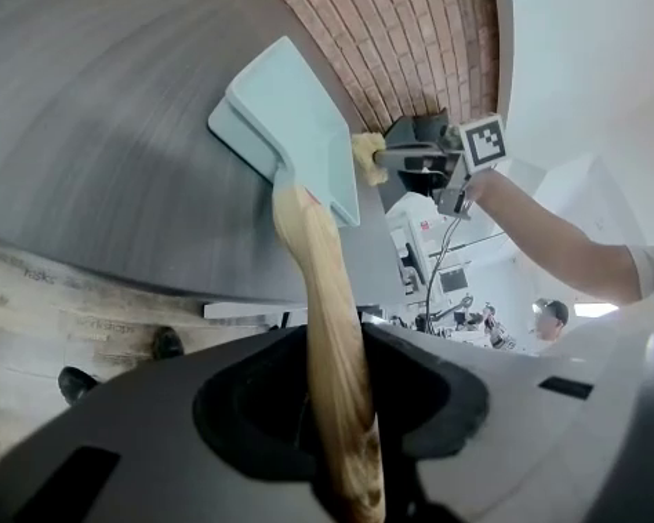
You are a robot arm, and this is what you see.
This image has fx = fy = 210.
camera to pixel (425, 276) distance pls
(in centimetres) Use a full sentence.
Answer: Pixel (425, 276) appears at a camera distance of 117.1 centimetres.
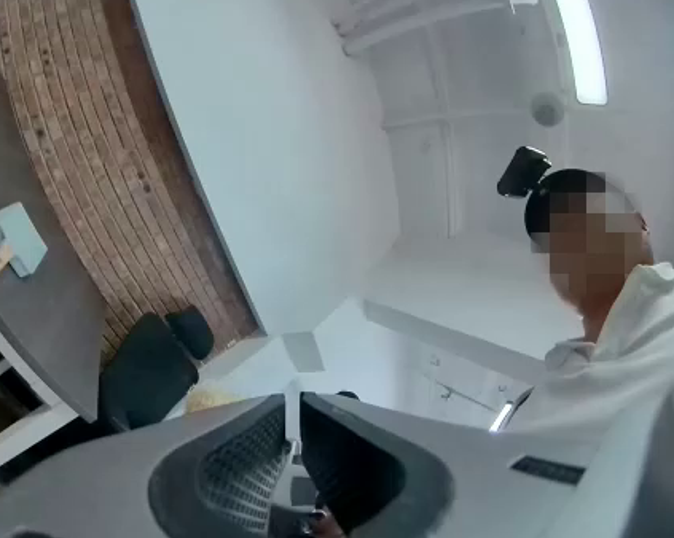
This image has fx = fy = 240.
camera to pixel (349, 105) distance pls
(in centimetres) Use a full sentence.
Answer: Pixel (349, 105) appears at a camera distance of 160.9 centimetres.
